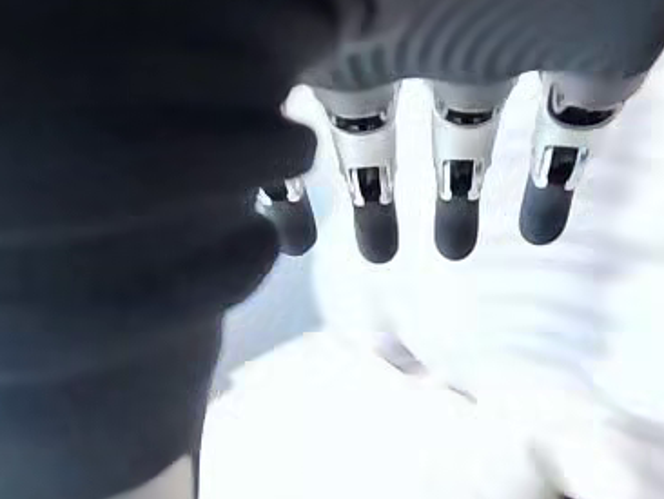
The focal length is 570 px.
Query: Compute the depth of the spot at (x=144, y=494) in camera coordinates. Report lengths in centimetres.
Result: 6.6 centimeters.
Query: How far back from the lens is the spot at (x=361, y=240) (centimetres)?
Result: 19.4 centimeters.
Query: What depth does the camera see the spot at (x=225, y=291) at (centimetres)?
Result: 6.4 centimeters.
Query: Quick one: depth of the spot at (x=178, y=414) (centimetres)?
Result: 6.6 centimeters.
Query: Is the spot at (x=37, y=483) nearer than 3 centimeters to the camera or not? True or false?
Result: False.
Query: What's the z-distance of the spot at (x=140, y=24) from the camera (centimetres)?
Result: 5.2 centimeters.
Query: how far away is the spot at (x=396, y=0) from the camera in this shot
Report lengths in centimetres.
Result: 7.0 centimeters.
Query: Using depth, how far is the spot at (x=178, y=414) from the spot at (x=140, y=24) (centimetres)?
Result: 4.0 centimeters.
